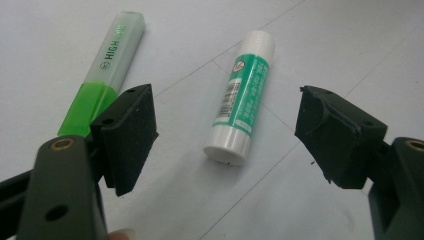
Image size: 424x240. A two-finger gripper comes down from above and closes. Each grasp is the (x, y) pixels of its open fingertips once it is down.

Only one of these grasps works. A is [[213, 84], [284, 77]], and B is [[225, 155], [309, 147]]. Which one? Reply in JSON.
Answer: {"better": "A", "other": "finger_hits_object"}

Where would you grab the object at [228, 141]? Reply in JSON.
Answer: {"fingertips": [[211, 89], [275, 106]]}

